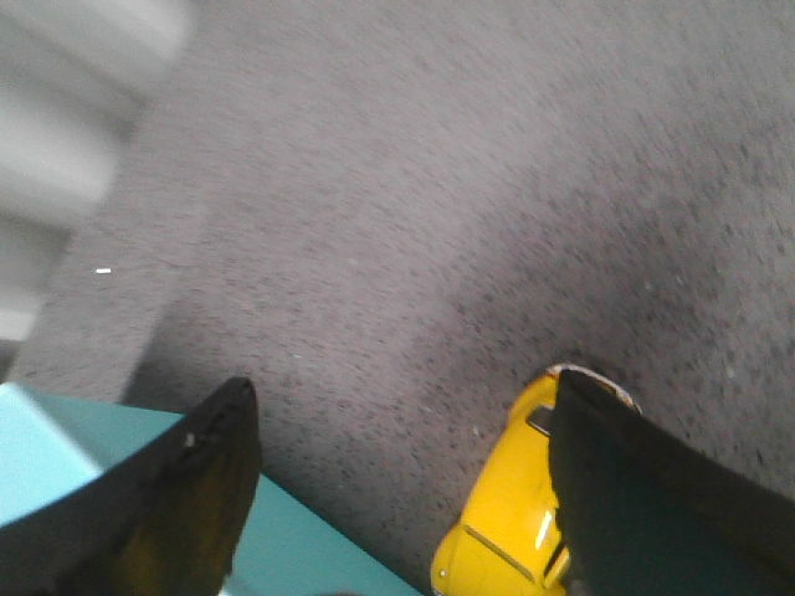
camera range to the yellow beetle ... 20.9 centimetres
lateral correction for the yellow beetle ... right
